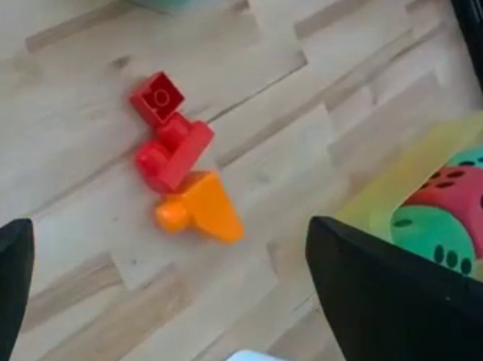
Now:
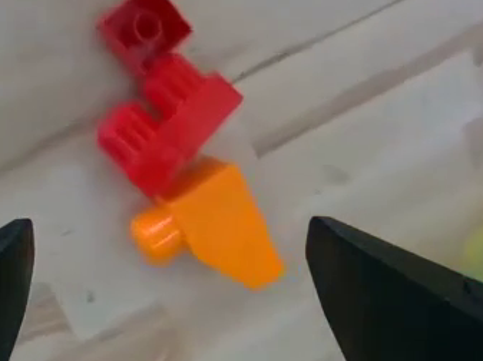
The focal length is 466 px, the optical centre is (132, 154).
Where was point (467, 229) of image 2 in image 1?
[338, 208]
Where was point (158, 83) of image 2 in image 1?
[169, 128]
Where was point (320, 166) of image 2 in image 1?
[253, 174]
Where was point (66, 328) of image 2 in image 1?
[120, 283]
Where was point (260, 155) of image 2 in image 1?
[221, 168]
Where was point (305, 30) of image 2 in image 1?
[237, 96]
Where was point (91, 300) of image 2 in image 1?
[134, 263]
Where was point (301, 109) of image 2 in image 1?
[239, 140]
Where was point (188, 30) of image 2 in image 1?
[183, 99]
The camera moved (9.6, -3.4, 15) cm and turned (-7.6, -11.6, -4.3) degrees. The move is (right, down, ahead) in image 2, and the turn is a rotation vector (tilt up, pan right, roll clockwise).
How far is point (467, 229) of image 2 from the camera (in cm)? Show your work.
Same point in image 1: (338, 208)
Lens distortion: small
Without the rotation = (338, 208) rotated by (7.6, 11.6, 4.3) degrees = (458, 169)
Disparity in y = 169 − 229 = -60 px
Pixels from centre = 169 − 154 = 15 px
Depth = (focal length × move down − pixels from centre × move ahead) ÷ disparity = (466 × (-3.4) − 15 × 15) ÷ (-60) = (-1584.4 − 225) ÷ (-60) = -1809.4 ÷ (-60) = 30.2 cm
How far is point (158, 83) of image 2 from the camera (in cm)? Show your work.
Same point in image 1: (169, 128)
Lens distortion: small
Without the rotation = (169, 128) rotated by (7.6, 11.6, 4.3) degrees = (273, 69)
Disparity in x = 273 − 158 = 115 px
Pixels from centre = 273 − 132 = 141 px
Depth = (focal length × move right − pixels from centre × move ahead) ÷ disparity = (466 × 9.6 − 141 × 15) ÷ 115 = (4473.6 − 2115) ÷ 115 = 2358.6 ÷ 115 = 20.5 cm
